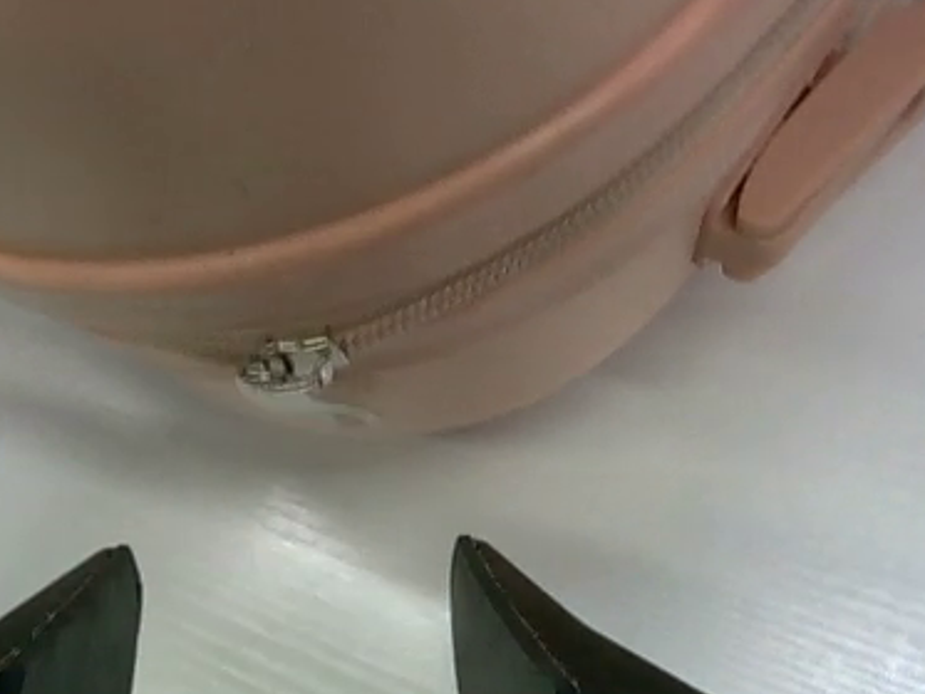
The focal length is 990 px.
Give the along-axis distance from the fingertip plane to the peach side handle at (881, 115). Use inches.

2.6in

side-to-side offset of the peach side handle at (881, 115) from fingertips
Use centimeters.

right 9.8cm

